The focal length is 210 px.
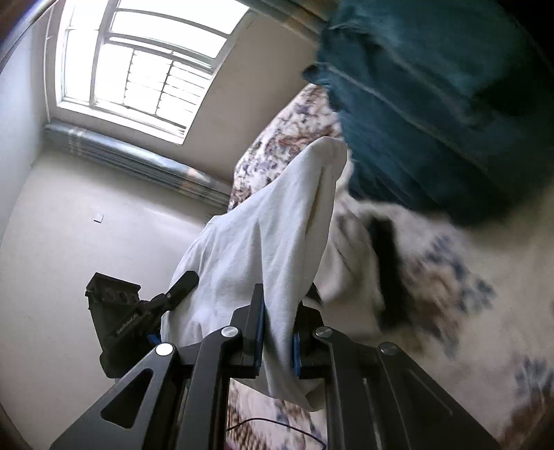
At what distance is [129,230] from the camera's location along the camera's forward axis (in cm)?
166.4

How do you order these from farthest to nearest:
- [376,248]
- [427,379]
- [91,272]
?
[91,272] → [376,248] → [427,379]

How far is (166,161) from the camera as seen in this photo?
1684 millimetres

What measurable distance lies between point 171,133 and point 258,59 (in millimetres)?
1024

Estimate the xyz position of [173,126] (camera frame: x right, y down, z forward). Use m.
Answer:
(-0.915, -0.956, 1.617)

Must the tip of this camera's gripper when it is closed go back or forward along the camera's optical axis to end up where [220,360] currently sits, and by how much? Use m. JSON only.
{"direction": "back", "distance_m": 0.062}

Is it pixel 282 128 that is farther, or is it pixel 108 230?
pixel 108 230

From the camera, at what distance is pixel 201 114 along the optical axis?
1395 millimetres

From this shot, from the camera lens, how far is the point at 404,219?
0.348 meters

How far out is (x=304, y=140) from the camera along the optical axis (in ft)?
2.258

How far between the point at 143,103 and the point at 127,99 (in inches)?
7.02

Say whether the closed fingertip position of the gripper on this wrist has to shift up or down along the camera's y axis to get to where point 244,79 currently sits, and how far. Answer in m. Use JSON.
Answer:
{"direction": "up", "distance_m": 1.022}

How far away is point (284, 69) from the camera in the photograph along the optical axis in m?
1.039

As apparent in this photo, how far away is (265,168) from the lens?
0.910m

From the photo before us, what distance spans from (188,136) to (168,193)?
2.216ft

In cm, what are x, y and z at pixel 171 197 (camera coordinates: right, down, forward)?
(-105.6, -36.2, 201.0)

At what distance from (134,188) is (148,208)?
9.87 inches

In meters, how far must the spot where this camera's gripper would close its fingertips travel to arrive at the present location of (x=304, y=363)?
0.061

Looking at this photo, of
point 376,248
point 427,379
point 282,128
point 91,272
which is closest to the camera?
point 427,379

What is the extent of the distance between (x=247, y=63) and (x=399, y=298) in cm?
139.6

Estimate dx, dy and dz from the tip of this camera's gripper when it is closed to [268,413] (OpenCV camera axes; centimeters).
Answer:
(-2.0, 43.2, 28.9)

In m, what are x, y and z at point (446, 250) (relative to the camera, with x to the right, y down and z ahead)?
(0.273, 0.028, 0.268)

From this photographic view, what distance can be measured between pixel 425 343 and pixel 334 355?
313 mm

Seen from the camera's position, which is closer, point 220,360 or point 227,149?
point 220,360

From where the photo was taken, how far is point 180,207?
206.4 centimetres

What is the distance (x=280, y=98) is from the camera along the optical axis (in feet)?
4.078

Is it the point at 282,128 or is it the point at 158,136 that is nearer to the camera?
the point at 282,128
